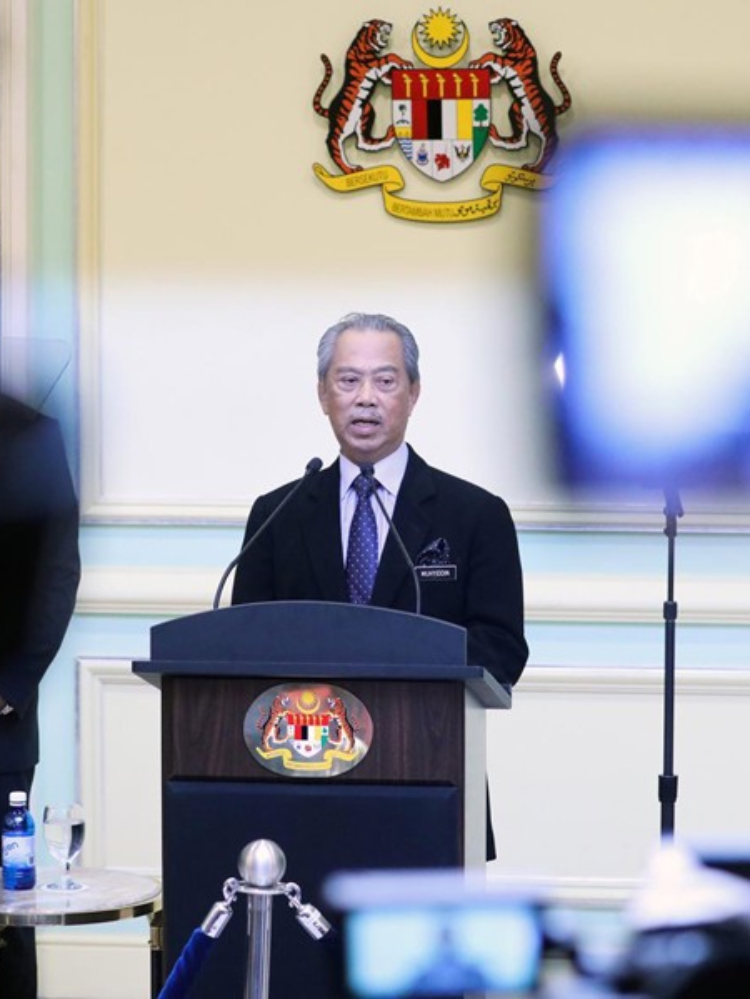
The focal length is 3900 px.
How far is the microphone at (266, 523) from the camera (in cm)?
593.0
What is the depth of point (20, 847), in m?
6.209
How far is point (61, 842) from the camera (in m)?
6.902
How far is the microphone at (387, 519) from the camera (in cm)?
588.7
